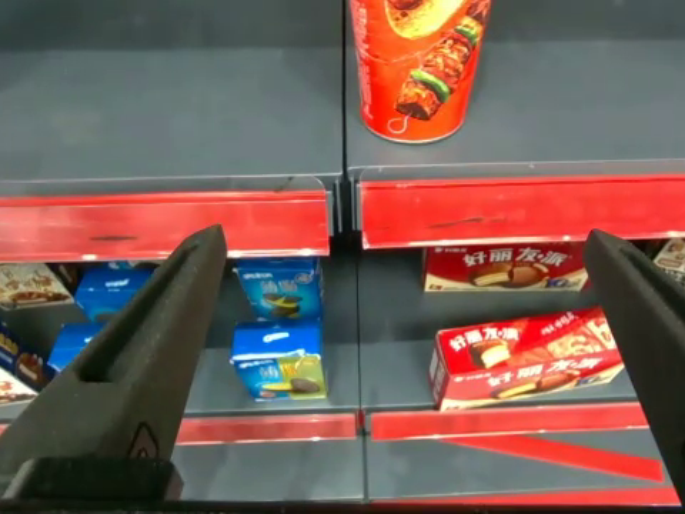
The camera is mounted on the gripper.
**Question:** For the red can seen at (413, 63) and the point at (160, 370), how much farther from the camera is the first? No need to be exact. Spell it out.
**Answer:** Six inches.

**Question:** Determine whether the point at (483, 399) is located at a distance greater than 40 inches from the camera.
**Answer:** No.

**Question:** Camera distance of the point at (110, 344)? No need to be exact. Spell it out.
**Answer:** Three inches.

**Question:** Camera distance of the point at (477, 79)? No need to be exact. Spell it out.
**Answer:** Thirteen inches.

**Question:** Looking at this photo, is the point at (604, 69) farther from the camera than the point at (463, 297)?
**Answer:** No.

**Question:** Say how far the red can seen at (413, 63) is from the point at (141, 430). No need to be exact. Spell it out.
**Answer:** Nine inches.

